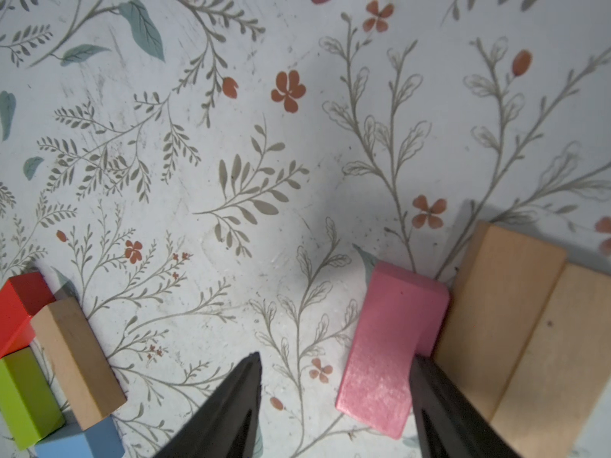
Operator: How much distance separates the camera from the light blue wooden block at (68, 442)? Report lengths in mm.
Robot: About 166 millimetres from the camera.
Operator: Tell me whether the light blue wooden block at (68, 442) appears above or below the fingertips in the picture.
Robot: The light blue wooden block at (68, 442) appears below the fingertips in the picture.
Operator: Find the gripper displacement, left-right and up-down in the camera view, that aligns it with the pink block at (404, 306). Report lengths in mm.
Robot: Correction is 24 millimetres to the right and 20 millimetres up.
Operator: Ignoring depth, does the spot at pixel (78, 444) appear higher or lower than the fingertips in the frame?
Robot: The spot at pixel (78, 444) is lower in the frame.
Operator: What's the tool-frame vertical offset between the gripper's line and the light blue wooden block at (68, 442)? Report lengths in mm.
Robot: Offset is 104 millimetres down.
